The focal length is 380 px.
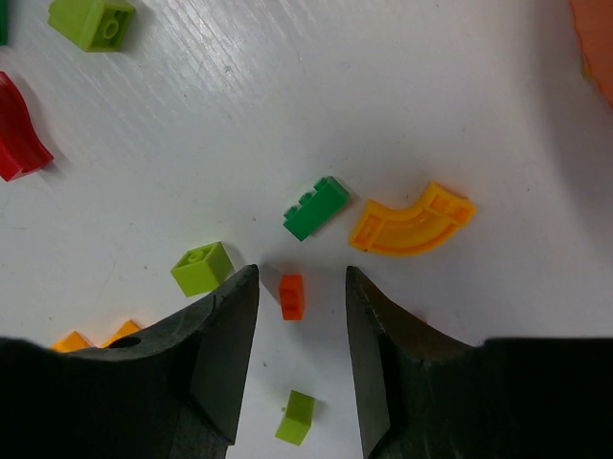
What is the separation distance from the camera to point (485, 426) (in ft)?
0.109

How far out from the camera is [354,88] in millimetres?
120

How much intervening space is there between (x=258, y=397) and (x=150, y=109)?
14.2cm

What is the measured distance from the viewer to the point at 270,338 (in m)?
0.170

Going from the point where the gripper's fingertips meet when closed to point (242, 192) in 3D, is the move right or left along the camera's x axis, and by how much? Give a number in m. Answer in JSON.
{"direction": "left", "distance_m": 0.021}

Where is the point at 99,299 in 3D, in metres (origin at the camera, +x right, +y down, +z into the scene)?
(-0.100, 0.034, 0.174)

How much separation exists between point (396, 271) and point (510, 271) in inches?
1.67

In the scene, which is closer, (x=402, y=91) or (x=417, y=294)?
(x=402, y=91)

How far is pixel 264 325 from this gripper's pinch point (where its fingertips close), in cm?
3.5

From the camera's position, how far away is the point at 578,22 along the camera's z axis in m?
0.100

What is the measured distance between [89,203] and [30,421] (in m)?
0.136

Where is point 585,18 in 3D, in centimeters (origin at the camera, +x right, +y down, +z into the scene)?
(7.1, -5.5, 9.7)

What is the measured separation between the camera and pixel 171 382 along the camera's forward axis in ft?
0.199

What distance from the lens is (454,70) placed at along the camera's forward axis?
11.4 centimetres

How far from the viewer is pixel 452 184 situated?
0.129m

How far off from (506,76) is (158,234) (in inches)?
5.42

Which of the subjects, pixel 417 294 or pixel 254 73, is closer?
pixel 254 73

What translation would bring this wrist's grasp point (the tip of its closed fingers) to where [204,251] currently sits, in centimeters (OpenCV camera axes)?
(-3.9, -0.9, 0.2)

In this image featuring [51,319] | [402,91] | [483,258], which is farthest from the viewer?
[51,319]

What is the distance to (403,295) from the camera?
15.1 centimetres

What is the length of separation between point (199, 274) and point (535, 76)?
13.0cm

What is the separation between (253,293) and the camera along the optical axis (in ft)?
0.437

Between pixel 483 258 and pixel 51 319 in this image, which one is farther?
pixel 51 319

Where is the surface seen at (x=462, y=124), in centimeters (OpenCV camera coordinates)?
(4.8, -3.3, 12.0)

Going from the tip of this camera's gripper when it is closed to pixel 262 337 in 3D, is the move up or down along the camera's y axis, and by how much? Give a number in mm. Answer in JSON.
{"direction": "down", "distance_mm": 31}

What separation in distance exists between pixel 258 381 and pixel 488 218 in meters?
0.129

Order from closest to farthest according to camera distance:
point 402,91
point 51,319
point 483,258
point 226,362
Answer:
point 226,362, point 402,91, point 483,258, point 51,319
